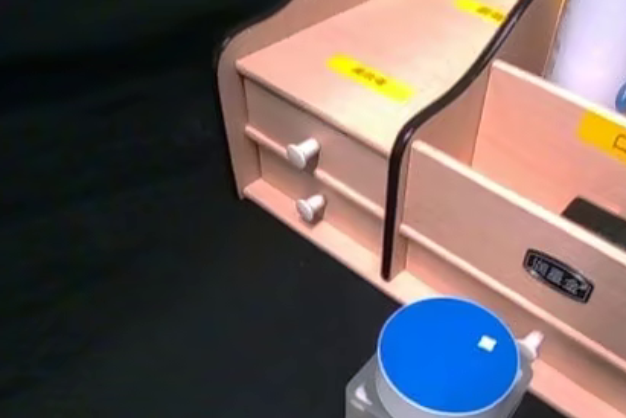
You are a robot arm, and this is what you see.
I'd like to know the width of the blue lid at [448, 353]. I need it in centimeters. Something like 5.3 cm.
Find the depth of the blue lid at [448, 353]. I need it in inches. That's 8.9 in.
